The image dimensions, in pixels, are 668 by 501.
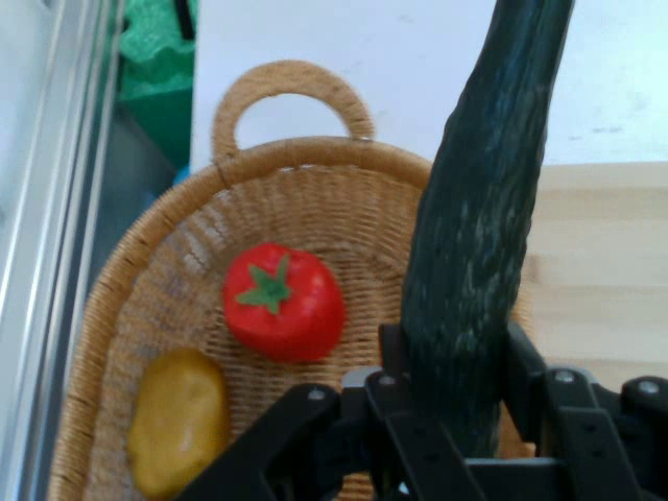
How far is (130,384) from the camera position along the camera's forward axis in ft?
1.346

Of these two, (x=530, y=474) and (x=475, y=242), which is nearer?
(x=530, y=474)

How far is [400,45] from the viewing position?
533 mm

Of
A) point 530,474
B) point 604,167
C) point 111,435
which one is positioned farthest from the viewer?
point 604,167

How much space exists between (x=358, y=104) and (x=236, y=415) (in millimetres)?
215

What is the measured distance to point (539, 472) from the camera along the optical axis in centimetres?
10.9

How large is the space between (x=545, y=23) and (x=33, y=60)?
2.039ft

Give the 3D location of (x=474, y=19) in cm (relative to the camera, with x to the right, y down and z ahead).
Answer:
(11.6, -19.1, 52.7)

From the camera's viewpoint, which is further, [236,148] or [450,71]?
[450,71]

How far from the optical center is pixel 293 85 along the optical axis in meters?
0.396

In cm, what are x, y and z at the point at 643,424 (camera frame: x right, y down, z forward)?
(6.5, 3.7, 13.4)

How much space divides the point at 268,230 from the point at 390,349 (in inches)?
11.83

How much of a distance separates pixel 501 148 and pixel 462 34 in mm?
408

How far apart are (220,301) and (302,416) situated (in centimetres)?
33.4

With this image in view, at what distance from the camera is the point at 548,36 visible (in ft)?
0.480

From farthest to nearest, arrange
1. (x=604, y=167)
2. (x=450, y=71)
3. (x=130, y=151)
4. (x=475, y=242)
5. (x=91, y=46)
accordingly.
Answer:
(x=130, y=151) > (x=91, y=46) > (x=450, y=71) > (x=604, y=167) > (x=475, y=242)

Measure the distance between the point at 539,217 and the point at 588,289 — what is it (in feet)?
0.193

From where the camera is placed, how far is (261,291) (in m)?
0.374

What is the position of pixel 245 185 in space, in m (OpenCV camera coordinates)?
(-0.061, -0.044, 0.431)

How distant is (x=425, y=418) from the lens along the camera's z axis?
116 mm

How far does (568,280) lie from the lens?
410 millimetres

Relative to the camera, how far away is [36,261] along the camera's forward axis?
21.34 inches
